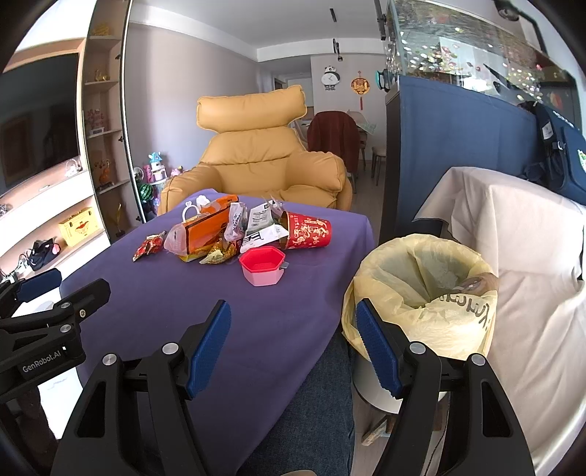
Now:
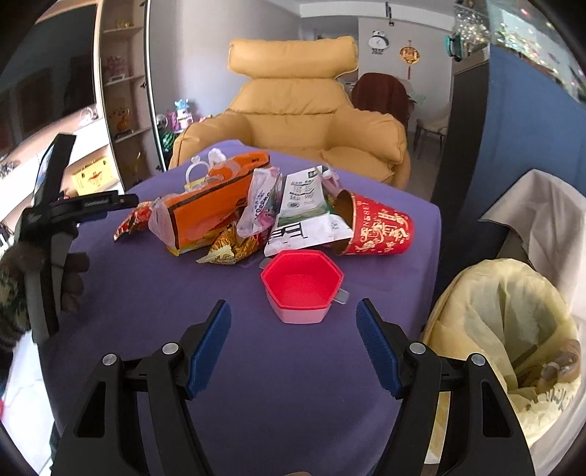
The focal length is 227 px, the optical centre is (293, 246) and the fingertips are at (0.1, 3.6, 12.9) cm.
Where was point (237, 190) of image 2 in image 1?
[221, 218]
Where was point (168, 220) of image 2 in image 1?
[184, 235]
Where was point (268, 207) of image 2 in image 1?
[240, 226]
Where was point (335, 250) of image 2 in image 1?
[282, 245]
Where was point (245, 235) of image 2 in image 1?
[229, 239]
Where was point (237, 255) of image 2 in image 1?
[224, 255]
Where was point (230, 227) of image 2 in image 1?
[218, 241]
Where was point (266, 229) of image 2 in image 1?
[240, 239]
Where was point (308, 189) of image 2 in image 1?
[264, 215]
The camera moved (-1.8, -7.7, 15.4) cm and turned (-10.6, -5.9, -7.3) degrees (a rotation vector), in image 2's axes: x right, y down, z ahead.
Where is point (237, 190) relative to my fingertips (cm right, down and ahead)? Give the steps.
In image 1: (221, 218)
Lens distortion: too large to triangulate
Depth ≈ 22.2 cm
Right of the camera ≈ -5.7 cm
Down from the camera ≈ -5.7 cm
Offset = (right, down, depth) − fingertips = (-5.7, -5.7, 22.2) − (0.1, 3.6, 12.9) = (-5.8, -9.3, 9.3) cm
Between the fingers? no
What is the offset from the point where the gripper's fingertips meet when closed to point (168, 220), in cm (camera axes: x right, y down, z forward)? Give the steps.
In image 1: (184, 235)
Lens distortion: large, but it has little effect on this depth
Without the rotation = (184, 235) rotated by (10.6, 5.9, 7.3) degrees = (213, 181)
Shift in x = 213 − 168 = 45 px
Pixels from centre = 213 − 293 = -80 px
Depth = (focal length × move right − pixels from centre × move ahead) / shift = (227 × (-1.8) − (-80) × 15.4) / 45 = (-408.6 − (-1232)) / 45 = 823.4 / 45 = 18.3 cm
Right of the camera ≈ -11.4 cm
Down from the camera ≈ -2.4 cm
Offset = (right, down, depth) − fingertips = (-11.4, -2.4, 18.3) − (0.1, 3.6, 12.9) = (-11.5, -6.0, 5.4) cm
Between the fingers? no
